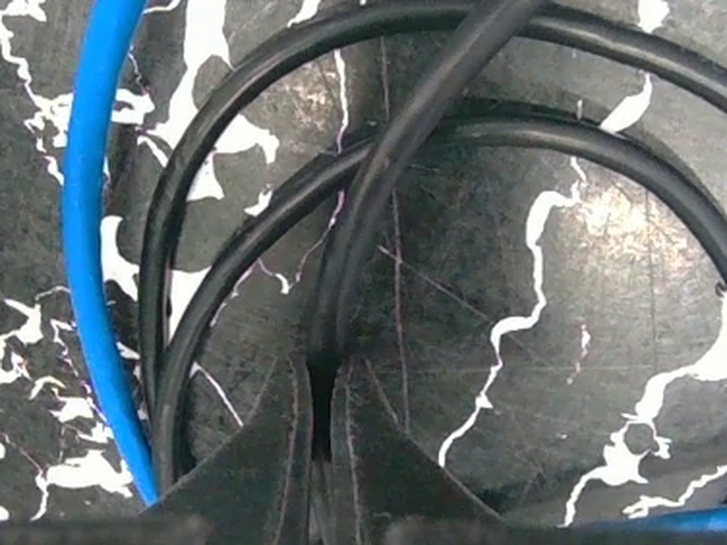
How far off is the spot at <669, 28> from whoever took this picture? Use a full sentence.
The scene depth at the spot at <669, 28> is 12.4 centimetres.
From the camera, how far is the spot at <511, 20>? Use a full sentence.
The image puts the spot at <511, 20> at a depth of 11.3 centimetres.
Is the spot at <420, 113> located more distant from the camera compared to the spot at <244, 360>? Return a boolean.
False
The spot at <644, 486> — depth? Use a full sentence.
From the viewpoint of this photo, the spot at <644, 486> is 16.2 centimetres away.
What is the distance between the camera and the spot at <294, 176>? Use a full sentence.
The camera is separated from the spot at <294, 176> by 14.3 centimetres.
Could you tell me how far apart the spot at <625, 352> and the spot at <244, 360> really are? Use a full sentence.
The 3D distance between the spot at <625, 352> and the spot at <244, 360> comes to 7.0 centimetres.
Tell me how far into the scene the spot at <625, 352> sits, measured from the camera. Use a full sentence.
The camera is separated from the spot at <625, 352> by 15.0 centimetres.
